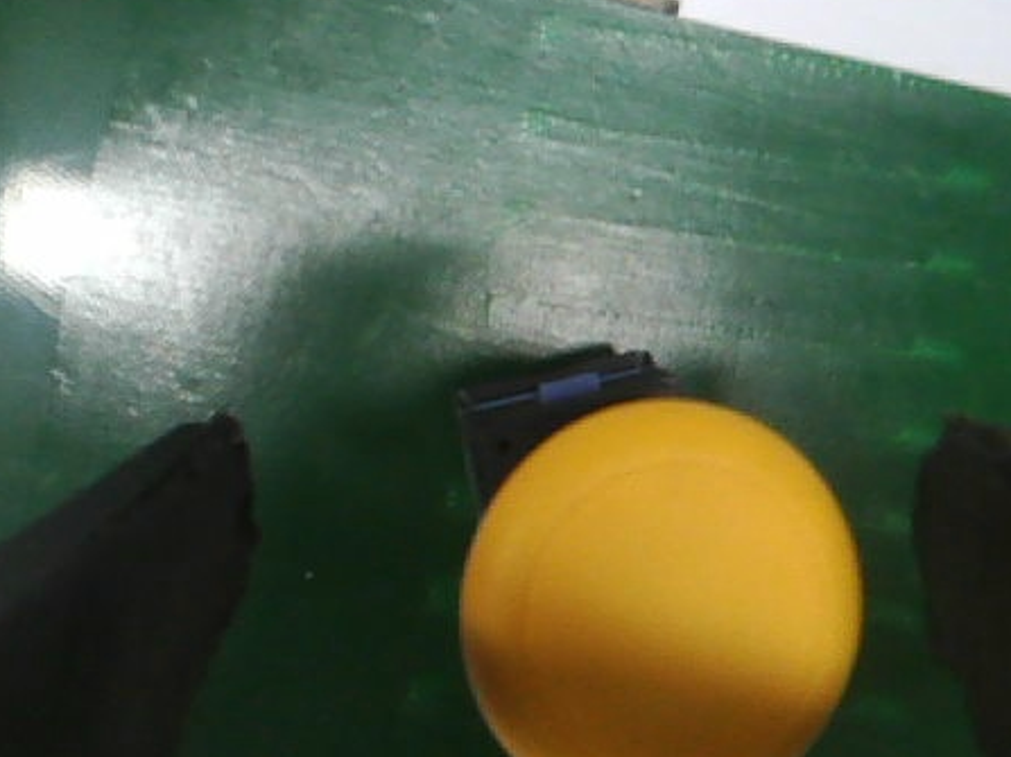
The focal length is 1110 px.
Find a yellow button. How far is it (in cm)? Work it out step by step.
Location: (661, 584)
Edges: (462, 608), (860, 608)
Span in the image = 860 - 462 = 398 px
True span ~ 4.0 cm
Distance from the camera = focal length * true span / span in the image = 1110 * 4.0 / 398 = 11.2 cm
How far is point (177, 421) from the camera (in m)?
0.17
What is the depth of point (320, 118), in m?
0.17
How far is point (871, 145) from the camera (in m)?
0.18
